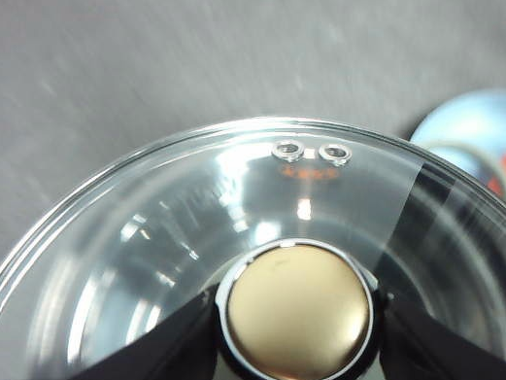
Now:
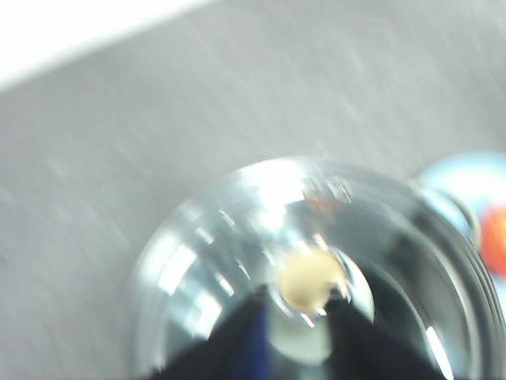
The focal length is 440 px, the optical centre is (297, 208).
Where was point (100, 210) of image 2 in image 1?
[31, 164]
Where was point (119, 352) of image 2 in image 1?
hidden
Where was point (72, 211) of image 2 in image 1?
out of view
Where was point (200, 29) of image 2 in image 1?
out of view
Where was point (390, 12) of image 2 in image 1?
out of view
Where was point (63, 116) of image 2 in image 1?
out of view
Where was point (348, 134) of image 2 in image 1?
[333, 66]
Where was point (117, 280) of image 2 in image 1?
hidden
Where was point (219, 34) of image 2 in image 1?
out of view
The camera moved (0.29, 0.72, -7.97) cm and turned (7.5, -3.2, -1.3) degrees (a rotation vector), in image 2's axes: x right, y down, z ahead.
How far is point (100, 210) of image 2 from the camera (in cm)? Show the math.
In image 1: (31, 164)
Lens distortion: small
Corrected for the turn = (31, 164) rotated by (-7.5, 3.2, 1.3) degrees = (65, 217)
Shift in x = 65 - 100 = -35 px
Pixels from centre = 65 - 297 = -232 px
Depth = (focal length * move right - pixels from centre * move ahead) / shift = (440 * 0.29 - (-232) * (-7.97)) / (-35) = (127.6 - 1849.04) / (-35) = -1721.44 / (-35) = 49.2 cm
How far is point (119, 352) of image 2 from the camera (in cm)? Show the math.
In image 1: hidden, so can't triangulate
Depth ~ 40.8 cm
